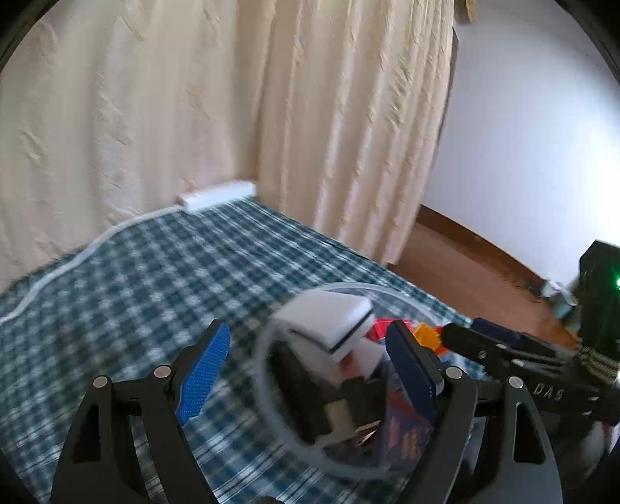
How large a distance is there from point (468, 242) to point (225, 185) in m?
2.582

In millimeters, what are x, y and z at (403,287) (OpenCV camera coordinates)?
(143, 54, 346)

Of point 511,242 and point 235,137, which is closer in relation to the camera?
point 235,137

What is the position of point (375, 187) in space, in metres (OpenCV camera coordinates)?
(0.270, -0.265, 0.938)

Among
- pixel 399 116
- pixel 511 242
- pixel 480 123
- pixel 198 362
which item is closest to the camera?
pixel 198 362

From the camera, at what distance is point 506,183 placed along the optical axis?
1.721m

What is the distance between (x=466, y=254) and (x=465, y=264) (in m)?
0.203

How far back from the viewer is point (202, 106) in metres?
0.366

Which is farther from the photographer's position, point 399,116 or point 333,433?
point 399,116

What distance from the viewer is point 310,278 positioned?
33.8cm

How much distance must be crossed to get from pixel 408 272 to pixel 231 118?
5.271 feet

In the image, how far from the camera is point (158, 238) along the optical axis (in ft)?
1.201

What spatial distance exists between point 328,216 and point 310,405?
73.8 centimetres

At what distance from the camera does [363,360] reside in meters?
0.202

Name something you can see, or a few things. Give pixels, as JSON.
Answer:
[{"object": "white rectangular foam block", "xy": [330, 322]}]

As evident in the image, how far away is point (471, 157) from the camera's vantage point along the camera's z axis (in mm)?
1876

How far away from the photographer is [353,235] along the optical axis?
1040 mm

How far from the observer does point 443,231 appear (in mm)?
2383
